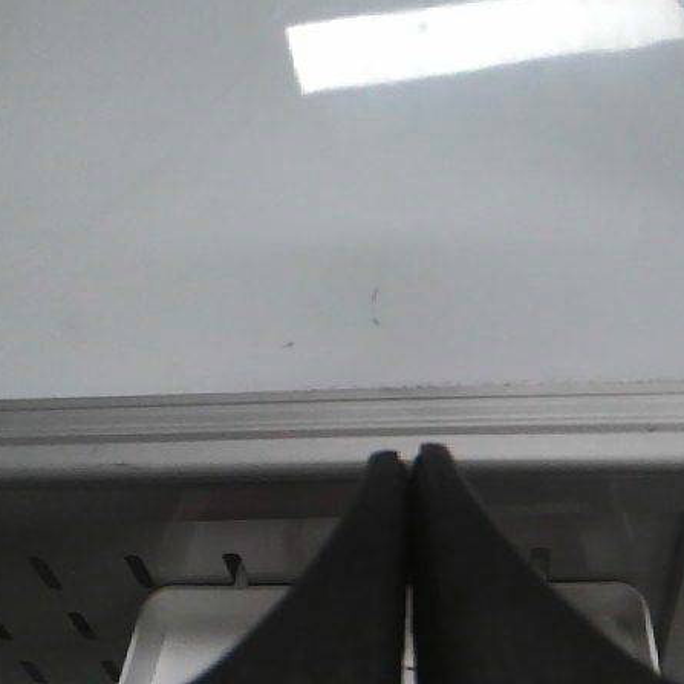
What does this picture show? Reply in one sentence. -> A dark gripper points toward a glossy pale surface with a grey ridged edge, and below that edge are a panel with slots and a pale object with rounded corners.
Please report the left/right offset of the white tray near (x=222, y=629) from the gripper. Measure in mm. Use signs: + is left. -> +78
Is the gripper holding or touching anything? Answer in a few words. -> Nothing that can be seen.
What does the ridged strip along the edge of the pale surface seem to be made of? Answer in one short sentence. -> It looks like metal, possibly aluminium.
